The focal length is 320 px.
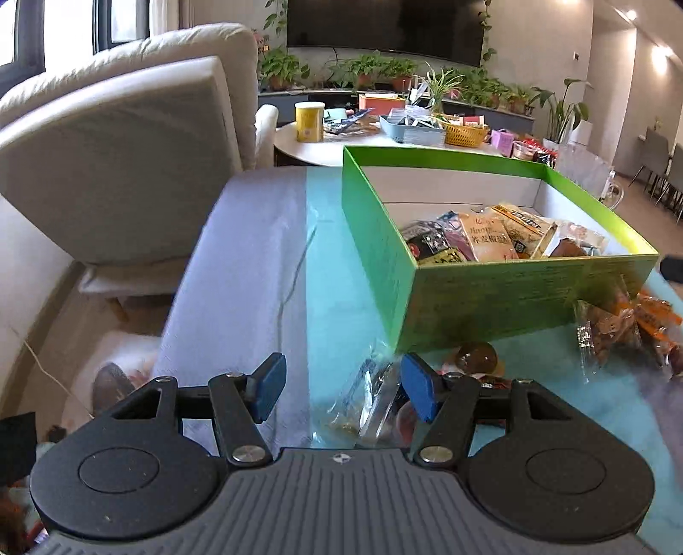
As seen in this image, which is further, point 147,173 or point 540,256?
point 147,173

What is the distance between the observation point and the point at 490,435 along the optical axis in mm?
148

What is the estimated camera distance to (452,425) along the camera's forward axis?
7.1 centimetres

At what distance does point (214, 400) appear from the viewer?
82 millimetres

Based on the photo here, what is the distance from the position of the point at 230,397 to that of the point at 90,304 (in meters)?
1.166

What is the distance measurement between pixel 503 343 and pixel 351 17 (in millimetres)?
2564

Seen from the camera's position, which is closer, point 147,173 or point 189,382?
point 189,382

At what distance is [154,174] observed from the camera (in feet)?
1.553

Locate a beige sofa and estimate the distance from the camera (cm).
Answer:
(120,150), 39.7 cm

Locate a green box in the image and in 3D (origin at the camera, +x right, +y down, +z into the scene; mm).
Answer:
(491, 295), at (88, 5, 172)

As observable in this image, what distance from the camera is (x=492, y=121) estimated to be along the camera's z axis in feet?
7.348

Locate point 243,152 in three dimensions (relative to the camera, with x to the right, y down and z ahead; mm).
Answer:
(-200, -276, 600)

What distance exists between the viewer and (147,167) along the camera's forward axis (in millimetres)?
454

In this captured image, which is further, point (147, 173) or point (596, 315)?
point (147, 173)

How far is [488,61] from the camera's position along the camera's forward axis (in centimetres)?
203.2

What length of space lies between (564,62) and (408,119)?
2864 millimetres

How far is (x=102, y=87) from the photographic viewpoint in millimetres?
314

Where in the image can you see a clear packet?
[372, 406]

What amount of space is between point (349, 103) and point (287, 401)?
234.2 centimetres

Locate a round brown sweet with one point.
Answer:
(474, 357)

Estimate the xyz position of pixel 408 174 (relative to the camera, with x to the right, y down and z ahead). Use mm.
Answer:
(75, -123, 332)
